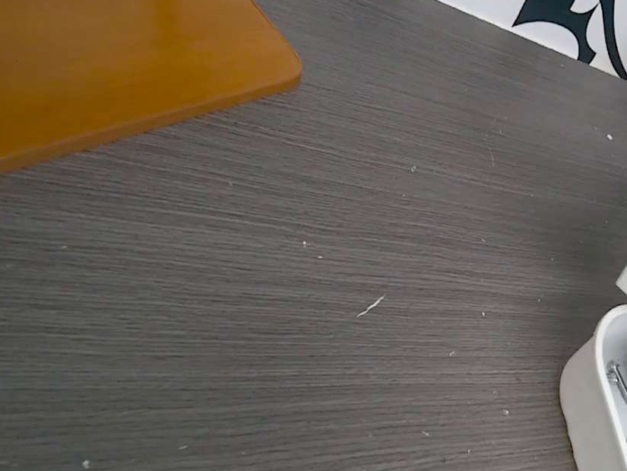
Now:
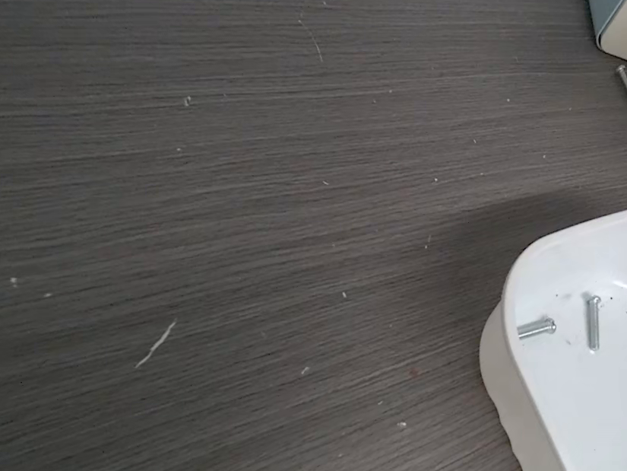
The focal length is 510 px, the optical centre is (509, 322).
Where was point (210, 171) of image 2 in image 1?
[418, 213]
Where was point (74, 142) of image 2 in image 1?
[349, 175]
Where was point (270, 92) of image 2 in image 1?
[460, 176]
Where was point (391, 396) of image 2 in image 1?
[502, 390]
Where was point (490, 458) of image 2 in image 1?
[561, 458]
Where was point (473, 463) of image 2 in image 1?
[548, 457]
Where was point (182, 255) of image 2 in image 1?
[394, 258]
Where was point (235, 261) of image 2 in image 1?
[422, 271]
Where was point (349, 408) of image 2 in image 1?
[475, 388]
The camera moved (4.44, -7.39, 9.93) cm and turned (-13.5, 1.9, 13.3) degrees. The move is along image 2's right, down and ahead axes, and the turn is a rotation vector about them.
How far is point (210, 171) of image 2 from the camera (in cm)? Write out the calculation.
Same point in image 1: (418, 213)
Lens distortion: small, but non-square pixels can throw off triangulation
Depth ~ 25.9 cm
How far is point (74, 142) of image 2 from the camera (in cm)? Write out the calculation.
Same point in image 1: (349, 175)
Lens distortion: small, but non-square pixels can throw off triangulation
Depth ~ 23.6 cm
